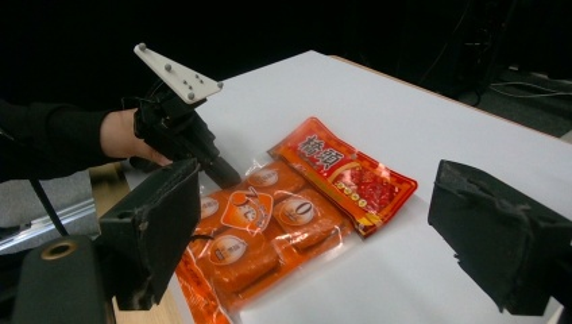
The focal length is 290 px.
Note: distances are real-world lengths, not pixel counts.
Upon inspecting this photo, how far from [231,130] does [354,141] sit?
0.648 feet

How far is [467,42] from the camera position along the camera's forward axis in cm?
152.3

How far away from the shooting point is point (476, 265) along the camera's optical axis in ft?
0.249

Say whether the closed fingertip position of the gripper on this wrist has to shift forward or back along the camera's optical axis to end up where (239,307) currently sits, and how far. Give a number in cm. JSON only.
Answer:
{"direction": "forward", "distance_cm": 14.5}

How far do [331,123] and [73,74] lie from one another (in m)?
0.930

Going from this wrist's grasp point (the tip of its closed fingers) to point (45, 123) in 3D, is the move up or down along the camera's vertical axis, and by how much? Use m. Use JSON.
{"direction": "up", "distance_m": 0.052}

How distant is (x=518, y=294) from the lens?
6.5cm

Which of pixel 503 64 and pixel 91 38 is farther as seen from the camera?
pixel 503 64

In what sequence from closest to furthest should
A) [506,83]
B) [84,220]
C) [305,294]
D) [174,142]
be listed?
1. [305,294]
2. [174,142]
3. [84,220]
4. [506,83]

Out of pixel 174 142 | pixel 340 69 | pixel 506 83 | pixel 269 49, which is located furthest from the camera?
pixel 506 83

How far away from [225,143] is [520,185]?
1.265ft

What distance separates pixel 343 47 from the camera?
1628mm

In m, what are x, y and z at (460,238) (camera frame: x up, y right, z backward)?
(-0.021, 0.049, -0.081)

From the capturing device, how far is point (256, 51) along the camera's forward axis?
4.424ft

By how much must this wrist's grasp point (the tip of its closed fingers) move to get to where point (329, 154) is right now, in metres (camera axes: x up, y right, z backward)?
(0.015, 0.047, -0.256)

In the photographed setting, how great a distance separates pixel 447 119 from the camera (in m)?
0.454

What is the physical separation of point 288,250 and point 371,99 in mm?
342

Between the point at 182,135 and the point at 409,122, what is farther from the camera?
the point at 409,122

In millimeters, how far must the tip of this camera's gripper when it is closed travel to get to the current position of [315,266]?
195

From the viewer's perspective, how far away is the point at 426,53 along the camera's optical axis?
144.9 cm

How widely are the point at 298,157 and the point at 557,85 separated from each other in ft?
6.808

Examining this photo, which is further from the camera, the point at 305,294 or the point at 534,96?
the point at 534,96

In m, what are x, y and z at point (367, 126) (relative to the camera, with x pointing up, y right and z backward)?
(0.055, 0.128, -0.458)

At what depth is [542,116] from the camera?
4.850ft

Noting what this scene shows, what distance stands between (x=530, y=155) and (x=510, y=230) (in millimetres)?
407

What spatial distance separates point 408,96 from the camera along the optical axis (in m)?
0.519

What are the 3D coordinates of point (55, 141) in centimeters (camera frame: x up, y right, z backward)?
(2.5, -28.0, -35.5)
